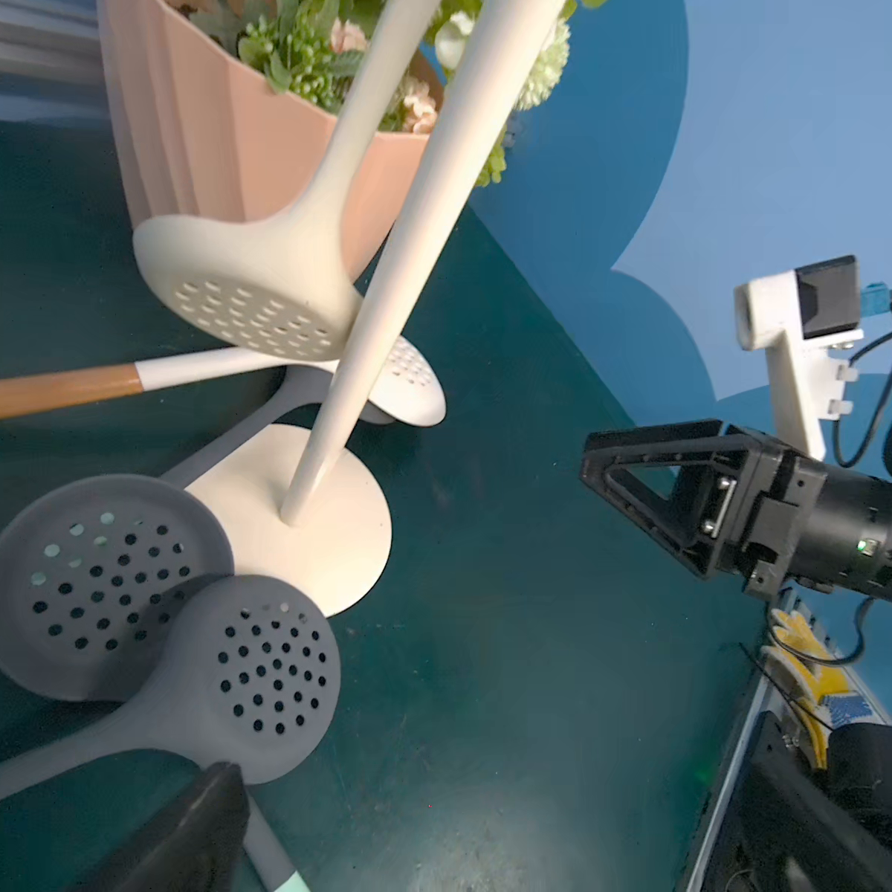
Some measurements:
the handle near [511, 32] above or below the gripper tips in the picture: Above.
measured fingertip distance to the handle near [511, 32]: 16.4 centimetres.
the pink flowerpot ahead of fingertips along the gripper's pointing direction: 24.6 centimetres.
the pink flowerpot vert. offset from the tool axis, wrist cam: 11.9 centimetres up.
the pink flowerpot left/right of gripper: Left.
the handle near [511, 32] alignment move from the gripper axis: 0.4 centimetres right / 12.7 centimetres up.
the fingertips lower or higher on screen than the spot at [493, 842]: Higher.
